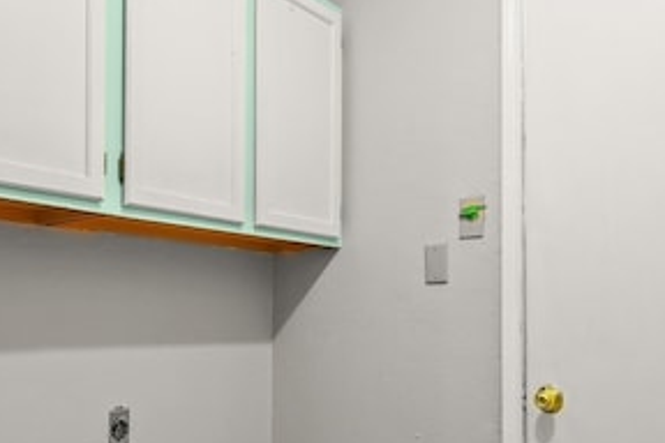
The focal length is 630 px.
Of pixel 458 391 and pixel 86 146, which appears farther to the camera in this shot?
pixel 458 391

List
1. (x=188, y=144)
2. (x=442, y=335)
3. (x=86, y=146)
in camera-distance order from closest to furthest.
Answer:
(x=86, y=146)
(x=188, y=144)
(x=442, y=335)

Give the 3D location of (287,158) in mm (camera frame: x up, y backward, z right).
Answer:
(185, -2025, -153)

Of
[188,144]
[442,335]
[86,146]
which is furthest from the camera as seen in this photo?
[442,335]

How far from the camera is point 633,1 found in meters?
1.80

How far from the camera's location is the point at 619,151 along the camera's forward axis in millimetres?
1768

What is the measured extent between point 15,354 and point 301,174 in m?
1.02

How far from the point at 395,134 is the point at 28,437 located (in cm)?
145

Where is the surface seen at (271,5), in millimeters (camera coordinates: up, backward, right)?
(634, -2028, -201)

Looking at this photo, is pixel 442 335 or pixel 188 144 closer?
pixel 188 144

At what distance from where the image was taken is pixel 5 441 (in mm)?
1461

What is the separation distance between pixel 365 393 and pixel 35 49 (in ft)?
4.65

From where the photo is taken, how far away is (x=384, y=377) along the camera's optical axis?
6.81 ft

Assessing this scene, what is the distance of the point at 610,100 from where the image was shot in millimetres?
1800

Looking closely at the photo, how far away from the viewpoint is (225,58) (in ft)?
6.01

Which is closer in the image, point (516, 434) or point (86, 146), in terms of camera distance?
point (86, 146)

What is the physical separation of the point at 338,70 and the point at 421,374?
3.46 ft

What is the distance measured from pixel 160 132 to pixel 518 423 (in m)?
1.26

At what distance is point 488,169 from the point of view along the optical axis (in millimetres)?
1973

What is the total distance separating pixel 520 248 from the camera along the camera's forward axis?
6.17 feet

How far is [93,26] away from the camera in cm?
147

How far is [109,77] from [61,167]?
0.28 m

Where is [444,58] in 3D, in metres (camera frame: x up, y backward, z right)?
(0.48, -2.11, 0.32)
